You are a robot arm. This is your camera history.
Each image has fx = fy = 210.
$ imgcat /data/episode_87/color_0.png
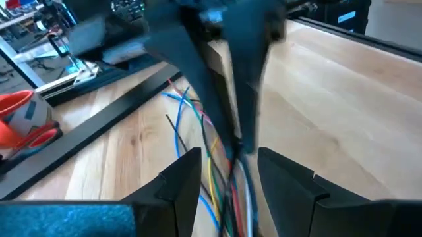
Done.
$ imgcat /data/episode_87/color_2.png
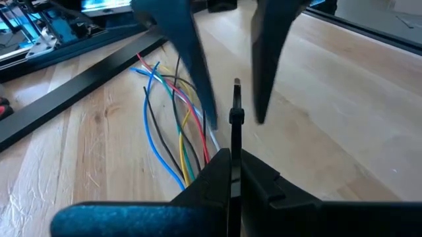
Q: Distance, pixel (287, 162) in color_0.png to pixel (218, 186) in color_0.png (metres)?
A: 0.109 m
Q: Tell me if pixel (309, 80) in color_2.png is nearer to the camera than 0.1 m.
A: no
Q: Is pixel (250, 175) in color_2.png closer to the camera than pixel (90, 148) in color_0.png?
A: yes
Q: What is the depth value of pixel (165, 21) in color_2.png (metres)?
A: 0.108 m
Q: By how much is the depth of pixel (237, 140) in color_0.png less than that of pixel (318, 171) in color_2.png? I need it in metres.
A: 0.023 m
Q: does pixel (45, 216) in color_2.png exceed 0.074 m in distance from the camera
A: yes
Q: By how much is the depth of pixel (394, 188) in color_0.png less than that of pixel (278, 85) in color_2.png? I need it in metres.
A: 0.079 m
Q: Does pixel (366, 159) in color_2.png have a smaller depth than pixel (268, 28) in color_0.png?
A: no
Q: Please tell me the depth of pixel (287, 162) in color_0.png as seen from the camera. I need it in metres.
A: 0.085 m
